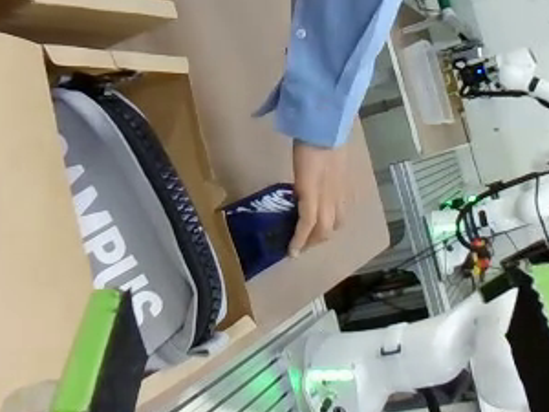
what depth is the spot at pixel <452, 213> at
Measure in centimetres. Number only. 223.6
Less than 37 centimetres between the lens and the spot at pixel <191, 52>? nope
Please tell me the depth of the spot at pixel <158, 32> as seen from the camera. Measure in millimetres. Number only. 683
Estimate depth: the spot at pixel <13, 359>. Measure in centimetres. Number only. 31.5
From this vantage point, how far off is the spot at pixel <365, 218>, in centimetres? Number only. 113.3
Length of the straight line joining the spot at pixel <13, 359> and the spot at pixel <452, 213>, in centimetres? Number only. 206.1
